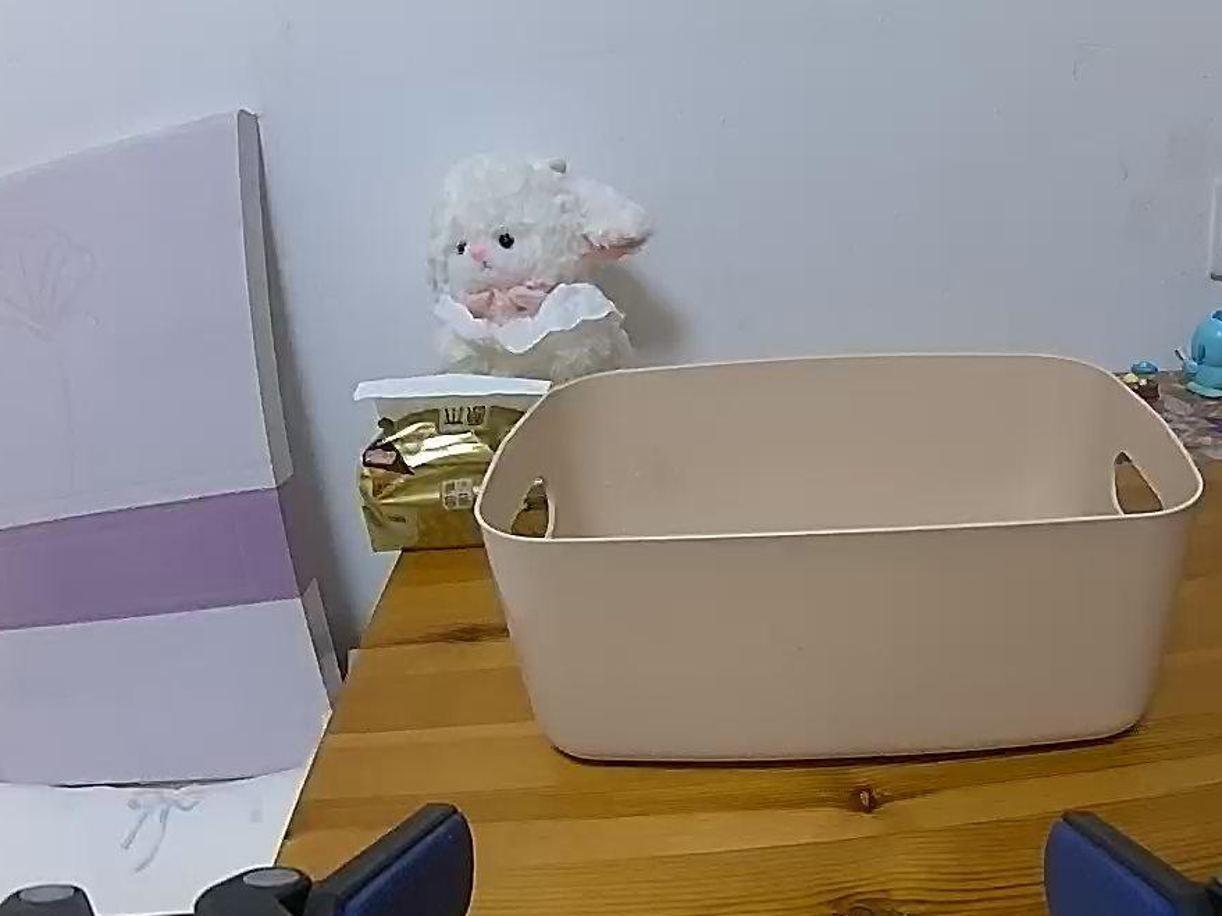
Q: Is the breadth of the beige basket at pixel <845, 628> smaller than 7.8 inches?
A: No
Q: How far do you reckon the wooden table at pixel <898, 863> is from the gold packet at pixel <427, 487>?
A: 15.5 inches
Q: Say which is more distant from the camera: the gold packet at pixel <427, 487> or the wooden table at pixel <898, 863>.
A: The gold packet
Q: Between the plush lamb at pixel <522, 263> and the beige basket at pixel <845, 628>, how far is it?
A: 16.5 inches
